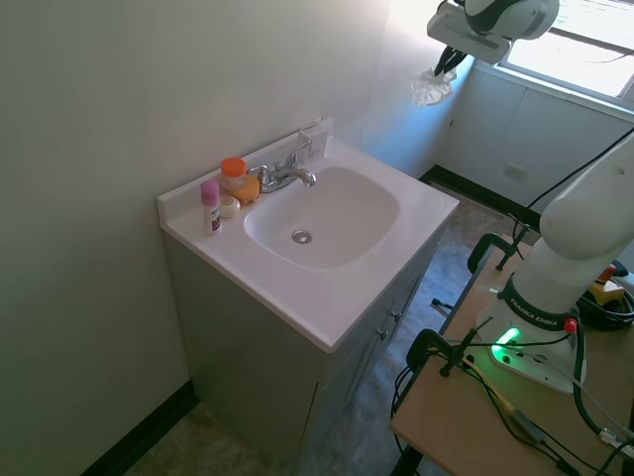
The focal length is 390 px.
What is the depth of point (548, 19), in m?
0.72
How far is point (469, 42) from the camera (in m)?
0.91
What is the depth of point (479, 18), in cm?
71.0
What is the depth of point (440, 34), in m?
0.90
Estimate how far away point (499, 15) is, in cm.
69.8
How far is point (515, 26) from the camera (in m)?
0.73
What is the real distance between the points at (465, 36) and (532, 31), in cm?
18.2
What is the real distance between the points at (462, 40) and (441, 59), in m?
0.08
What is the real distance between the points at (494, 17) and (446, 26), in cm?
19.9
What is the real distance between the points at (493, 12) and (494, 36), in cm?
20.7
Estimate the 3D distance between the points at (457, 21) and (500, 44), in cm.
12.2
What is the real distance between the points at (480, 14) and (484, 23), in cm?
1.8
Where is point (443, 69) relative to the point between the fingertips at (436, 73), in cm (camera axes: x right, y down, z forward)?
0.9, 0.1, -2.7
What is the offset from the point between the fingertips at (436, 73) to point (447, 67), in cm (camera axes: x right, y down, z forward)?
1.7, 0.0, -3.5
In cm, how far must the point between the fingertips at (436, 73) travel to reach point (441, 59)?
4.5
